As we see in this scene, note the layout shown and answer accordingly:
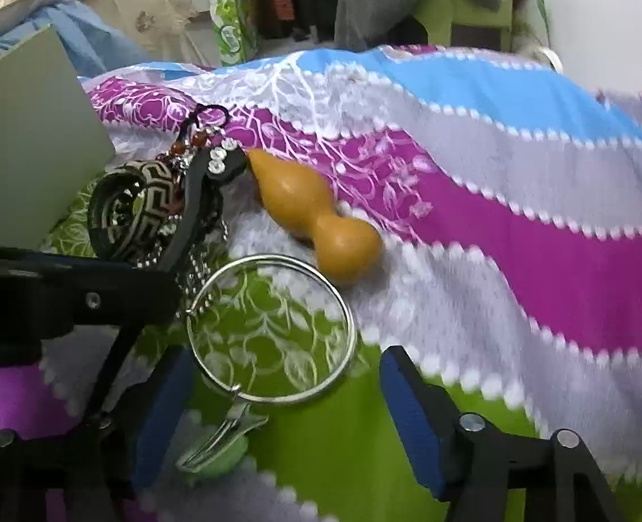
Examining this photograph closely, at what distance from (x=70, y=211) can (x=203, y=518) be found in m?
0.182

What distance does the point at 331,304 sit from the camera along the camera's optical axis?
14.0 centimetres

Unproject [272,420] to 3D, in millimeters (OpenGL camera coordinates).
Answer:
(-16, -56, -113)

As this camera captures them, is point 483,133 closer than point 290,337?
No

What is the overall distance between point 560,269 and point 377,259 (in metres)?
0.093

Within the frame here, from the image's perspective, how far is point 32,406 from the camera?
10.3cm

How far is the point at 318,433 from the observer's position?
0.110m

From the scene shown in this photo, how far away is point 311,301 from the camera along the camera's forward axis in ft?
0.464

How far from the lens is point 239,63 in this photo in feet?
4.041

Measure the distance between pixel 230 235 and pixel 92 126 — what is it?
5.12 inches

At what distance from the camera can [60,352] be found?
11.8cm

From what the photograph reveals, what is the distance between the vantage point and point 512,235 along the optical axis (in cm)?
15.3

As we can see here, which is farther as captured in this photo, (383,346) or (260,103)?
(260,103)

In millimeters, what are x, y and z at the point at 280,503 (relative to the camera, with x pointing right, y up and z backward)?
(-11, -79, -95)

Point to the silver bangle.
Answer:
(273, 329)

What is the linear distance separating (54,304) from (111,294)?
0.090ft

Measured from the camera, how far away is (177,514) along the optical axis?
0.091m

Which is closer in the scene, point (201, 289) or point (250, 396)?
point (250, 396)
